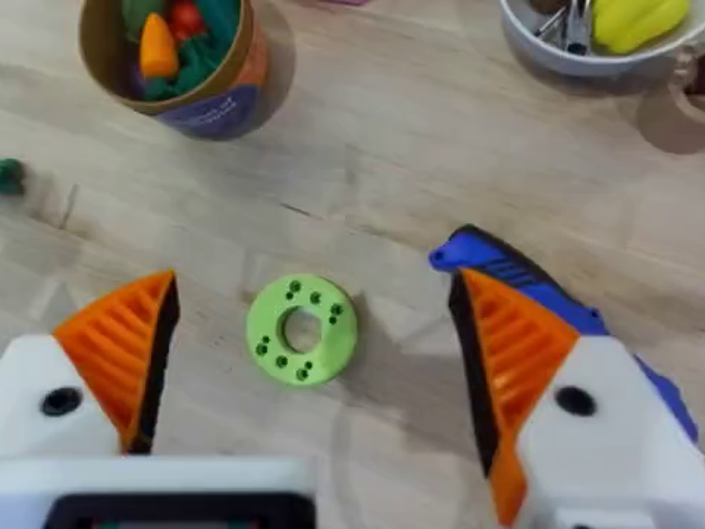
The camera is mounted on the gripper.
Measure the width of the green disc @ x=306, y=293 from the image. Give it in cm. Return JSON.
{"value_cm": 8.9}

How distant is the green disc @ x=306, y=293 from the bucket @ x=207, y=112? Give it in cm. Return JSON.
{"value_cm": 16.3}

